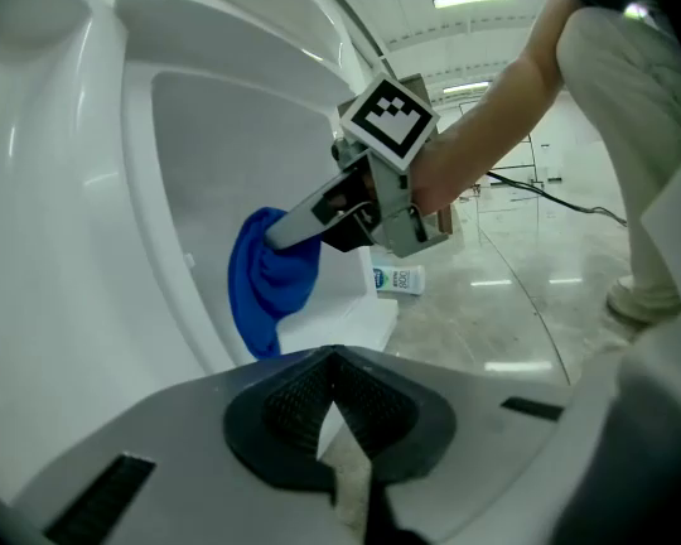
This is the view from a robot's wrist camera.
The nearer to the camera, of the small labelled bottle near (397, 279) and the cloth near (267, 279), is the cloth.
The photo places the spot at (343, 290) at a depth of 33.9 centimeters.
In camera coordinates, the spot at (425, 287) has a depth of 45.2 centimeters.
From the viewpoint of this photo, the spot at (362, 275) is 31.7 centimeters away.
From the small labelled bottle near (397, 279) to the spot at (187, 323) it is 40.1 centimeters.
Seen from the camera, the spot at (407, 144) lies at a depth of 12.5 centimeters.
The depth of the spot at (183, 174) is 19.2 centimeters.
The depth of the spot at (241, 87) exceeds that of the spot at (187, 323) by 2.3 centimeters.
